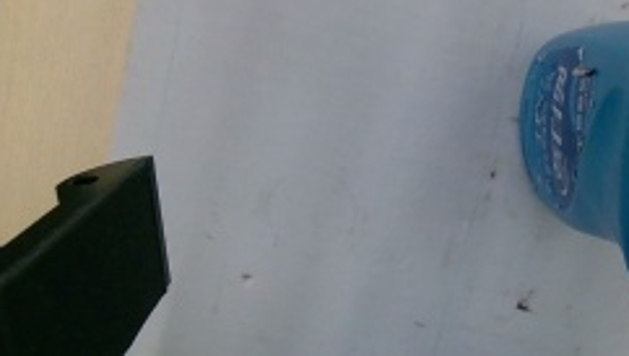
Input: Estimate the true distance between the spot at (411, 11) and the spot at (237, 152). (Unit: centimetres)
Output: 12.2 cm
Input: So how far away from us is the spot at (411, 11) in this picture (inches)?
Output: 11.5 in
